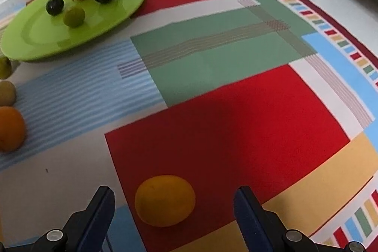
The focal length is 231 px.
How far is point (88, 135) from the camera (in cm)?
17.7
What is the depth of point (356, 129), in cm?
16.6
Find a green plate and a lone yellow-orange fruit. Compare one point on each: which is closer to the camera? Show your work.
Green plate: at (32, 35), depth ≈ 26.0 cm
Lone yellow-orange fruit: at (165, 200), depth ≈ 12.3 cm
Compare the depths: 12.3 < 26.0
Closer to the camera: lone yellow-orange fruit
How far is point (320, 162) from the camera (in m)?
0.153
